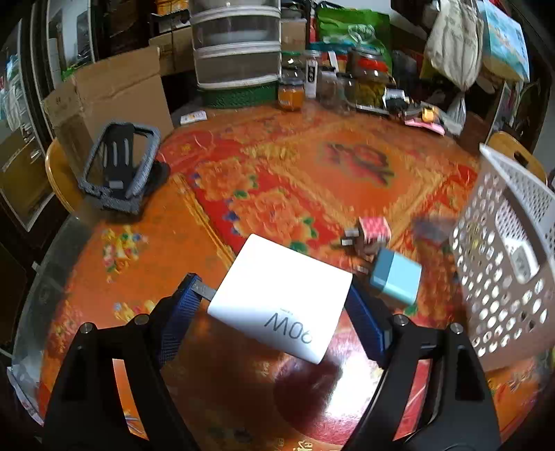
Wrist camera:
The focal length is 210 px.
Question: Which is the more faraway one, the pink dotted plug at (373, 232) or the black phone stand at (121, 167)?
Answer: The black phone stand.

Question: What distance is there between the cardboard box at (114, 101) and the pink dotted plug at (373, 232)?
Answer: ~15.1 inches.

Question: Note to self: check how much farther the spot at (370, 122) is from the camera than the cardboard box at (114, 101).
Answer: ~8.8 inches.

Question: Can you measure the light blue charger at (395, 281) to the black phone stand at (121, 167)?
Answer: ~12.9 inches.

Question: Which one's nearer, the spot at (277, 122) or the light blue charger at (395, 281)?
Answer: The light blue charger at (395, 281).

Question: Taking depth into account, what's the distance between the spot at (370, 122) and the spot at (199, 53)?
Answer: ~18.3 inches.

